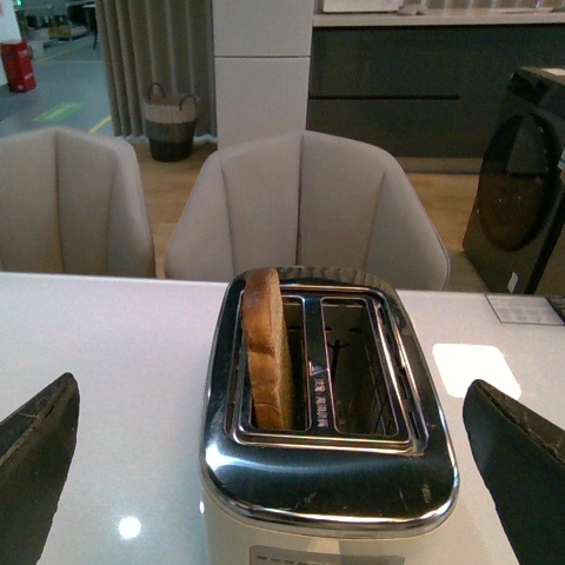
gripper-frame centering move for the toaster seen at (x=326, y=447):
right: 0.047 metres / down: 0.147 metres
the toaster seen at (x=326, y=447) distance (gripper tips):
0.191 metres
